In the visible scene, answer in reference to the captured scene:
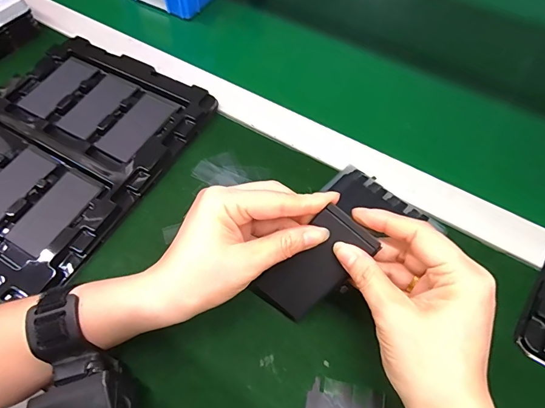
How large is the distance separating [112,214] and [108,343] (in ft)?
0.434

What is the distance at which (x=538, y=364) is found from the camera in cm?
28.5

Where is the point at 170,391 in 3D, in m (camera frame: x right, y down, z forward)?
(-0.075, 0.138, 0.259)

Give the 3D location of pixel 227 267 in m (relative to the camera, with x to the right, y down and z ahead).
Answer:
(-0.028, 0.039, 0.222)

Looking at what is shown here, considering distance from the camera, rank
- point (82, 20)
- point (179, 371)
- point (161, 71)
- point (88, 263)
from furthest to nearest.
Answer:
1. point (82, 20)
2. point (161, 71)
3. point (88, 263)
4. point (179, 371)

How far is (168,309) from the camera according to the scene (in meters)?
0.220

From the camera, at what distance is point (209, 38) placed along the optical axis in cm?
55.2

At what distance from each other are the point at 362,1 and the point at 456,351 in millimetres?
489

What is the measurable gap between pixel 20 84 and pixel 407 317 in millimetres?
457

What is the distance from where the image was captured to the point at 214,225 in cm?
22.9

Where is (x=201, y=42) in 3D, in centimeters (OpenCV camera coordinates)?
(-10.3, -22.7, 55.1)

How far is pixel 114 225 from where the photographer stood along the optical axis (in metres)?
0.331

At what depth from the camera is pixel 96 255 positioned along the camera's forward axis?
320 mm

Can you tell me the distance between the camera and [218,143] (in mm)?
392

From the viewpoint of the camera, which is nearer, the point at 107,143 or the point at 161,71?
the point at 107,143

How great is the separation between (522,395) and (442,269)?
14.7 centimetres

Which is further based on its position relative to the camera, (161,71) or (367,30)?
(367,30)

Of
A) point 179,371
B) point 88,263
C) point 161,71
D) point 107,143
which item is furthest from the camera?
point 161,71

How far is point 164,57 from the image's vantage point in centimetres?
45.4

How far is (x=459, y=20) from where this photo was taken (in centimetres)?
51.6

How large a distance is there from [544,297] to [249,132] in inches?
11.60

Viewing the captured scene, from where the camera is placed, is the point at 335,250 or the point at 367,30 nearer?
the point at 335,250

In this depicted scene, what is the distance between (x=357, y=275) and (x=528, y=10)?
0.460 metres
